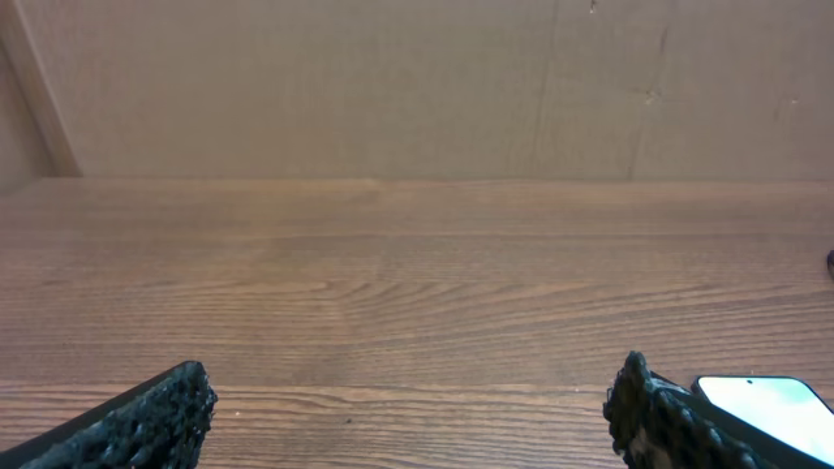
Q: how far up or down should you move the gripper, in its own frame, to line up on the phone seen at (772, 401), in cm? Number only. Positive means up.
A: -14.9
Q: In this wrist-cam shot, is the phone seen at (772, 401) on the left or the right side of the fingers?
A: right
